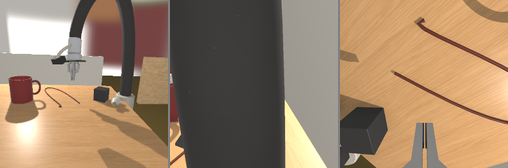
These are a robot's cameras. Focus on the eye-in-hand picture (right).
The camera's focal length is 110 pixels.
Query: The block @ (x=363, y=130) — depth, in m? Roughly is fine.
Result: approximately 0.16 meters
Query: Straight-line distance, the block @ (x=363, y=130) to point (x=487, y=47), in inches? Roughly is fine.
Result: approximately 9 inches
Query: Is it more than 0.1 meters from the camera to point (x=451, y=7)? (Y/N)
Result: Y
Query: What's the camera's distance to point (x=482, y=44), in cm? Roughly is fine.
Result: approximately 16 centimeters
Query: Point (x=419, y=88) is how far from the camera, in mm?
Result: approximately 192 millimeters
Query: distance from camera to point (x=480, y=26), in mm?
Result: approximately 148 millimeters
